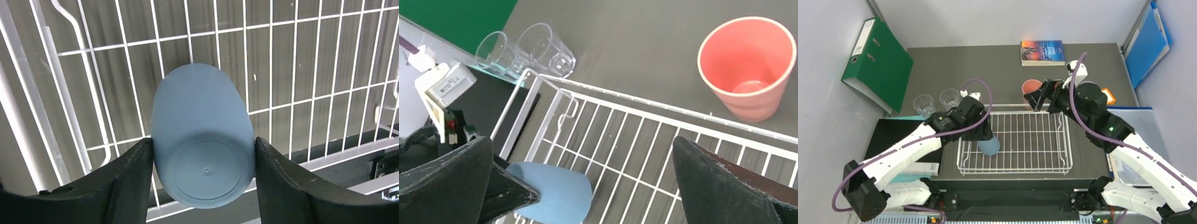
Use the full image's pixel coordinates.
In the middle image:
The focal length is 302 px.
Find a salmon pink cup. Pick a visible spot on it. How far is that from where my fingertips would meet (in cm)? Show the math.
Where the fingertips would meet: at (582, 143), depth: about 14.9 cm
Salmon pink cup: at (746, 66), depth: about 37.5 cm
Forward = object depth - fingertip depth = 37.5 - 14.9 = 22.6 cm
Right of the fingertips: about 20.0 cm
Down from the fingertips: about -6.5 cm
Straight-line distance = sqrt(forward^2 + right^2 + down^2) = sqrt(22.6^2 + 20.0^2 + (-6.5)^2) = 30.9 cm
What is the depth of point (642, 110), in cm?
47.1
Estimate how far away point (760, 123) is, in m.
0.379
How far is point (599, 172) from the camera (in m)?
0.472
